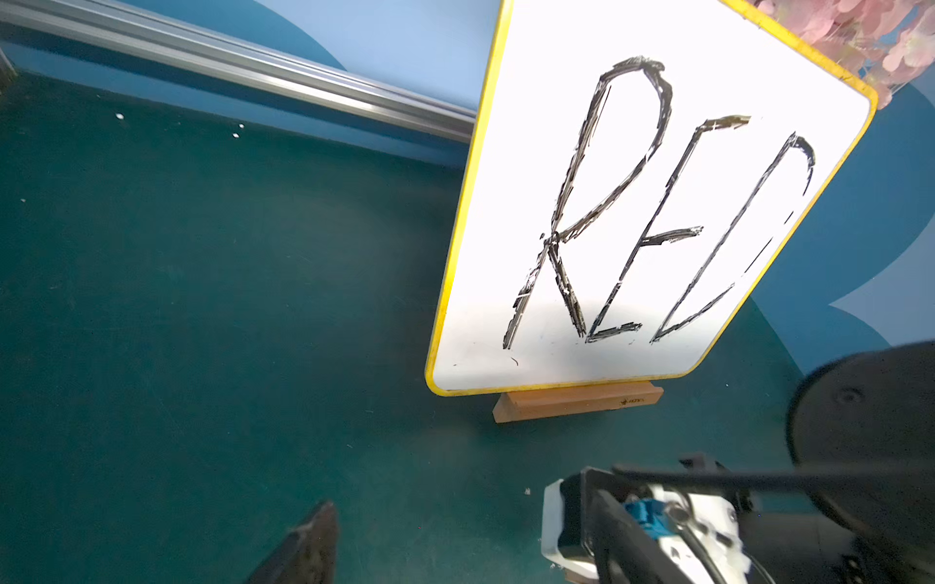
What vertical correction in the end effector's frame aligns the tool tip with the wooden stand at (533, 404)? 11.5 centimeters down
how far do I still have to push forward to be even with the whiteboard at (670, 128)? 18.0 centimeters
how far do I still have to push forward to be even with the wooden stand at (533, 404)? 16.2 centimeters
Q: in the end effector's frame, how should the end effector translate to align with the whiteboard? 13.7 centimeters right and 9.0 centimeters up
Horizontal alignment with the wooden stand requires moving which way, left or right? right
